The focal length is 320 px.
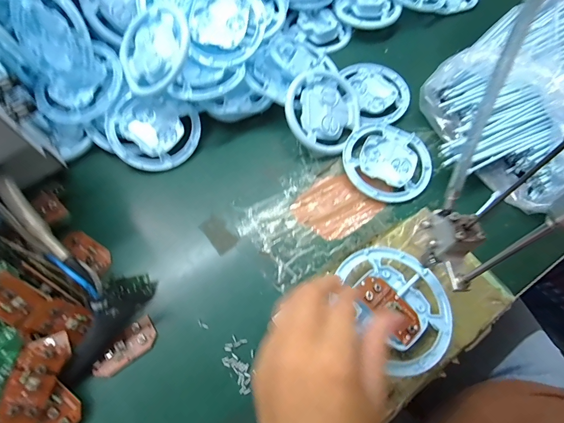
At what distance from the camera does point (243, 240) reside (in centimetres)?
34.6

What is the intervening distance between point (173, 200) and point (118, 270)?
0.311 feet

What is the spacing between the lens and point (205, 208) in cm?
36.8

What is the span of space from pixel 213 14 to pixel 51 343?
0.379m

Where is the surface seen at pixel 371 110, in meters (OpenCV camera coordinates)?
(0.119, -0.133, 0.424)

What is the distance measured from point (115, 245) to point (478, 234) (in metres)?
0.335

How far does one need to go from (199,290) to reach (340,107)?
0.895 feet

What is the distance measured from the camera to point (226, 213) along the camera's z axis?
35.8 centimetres

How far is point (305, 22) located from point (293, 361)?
47.0 cm

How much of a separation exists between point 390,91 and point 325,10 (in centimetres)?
17.4

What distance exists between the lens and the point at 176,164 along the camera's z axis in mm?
383

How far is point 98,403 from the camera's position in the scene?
0.907ft

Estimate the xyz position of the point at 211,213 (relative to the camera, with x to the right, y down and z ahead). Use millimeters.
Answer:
(-80, 2, 360)

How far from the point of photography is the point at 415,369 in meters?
0.255

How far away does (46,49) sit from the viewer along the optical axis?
369 millimetres

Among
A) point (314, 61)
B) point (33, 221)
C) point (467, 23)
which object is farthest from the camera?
point (467, 23)

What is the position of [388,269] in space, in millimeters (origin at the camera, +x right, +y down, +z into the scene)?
(99, 54, 298)

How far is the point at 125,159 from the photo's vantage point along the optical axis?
370 mm

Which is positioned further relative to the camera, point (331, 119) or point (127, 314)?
point (331, 119)

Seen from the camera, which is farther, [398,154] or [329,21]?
[329,21]

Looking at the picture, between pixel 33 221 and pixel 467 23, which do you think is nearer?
pixel 33 221

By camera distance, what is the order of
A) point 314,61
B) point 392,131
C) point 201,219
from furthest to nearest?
point 314,61 → point 392,131 → point 201,219

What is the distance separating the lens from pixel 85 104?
37.0 centimetres
